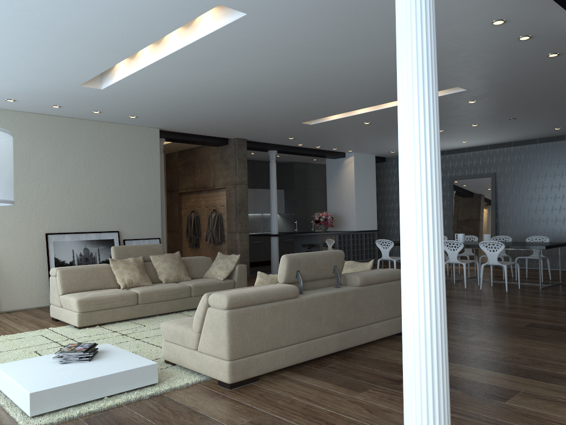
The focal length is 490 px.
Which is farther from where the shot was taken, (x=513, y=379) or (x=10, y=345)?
(x=10, y=345)

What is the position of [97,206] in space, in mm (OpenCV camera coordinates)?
(-3104, -106, 8180)

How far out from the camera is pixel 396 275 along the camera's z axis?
16.6ft

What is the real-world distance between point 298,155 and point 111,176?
5292 millimetres

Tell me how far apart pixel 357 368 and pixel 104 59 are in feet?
13.2

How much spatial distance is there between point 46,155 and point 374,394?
6.42 m

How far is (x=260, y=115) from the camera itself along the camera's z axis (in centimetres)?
812

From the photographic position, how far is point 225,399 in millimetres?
3425

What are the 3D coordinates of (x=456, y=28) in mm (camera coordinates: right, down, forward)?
(1620, -1718, 4583)

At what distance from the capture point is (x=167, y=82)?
6093 mm

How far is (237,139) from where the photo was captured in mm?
10243

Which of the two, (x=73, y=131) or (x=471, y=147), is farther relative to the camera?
(x=471, y=147)

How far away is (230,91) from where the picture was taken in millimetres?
6571

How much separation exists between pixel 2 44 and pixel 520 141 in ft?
35.7

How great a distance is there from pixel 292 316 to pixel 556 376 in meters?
2.08

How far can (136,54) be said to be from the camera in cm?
563

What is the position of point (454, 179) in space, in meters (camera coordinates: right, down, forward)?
(4.45, -0.85, 12.70)

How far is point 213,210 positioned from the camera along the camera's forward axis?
1091 cm

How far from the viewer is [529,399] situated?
3.29m

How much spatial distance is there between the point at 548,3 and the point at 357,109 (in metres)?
3.92

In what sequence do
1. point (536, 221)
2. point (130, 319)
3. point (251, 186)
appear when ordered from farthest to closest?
point (251, 186) → point (536, 221) → point (130, 319)

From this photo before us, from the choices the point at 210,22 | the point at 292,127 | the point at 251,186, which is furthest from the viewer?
the point at 251,186
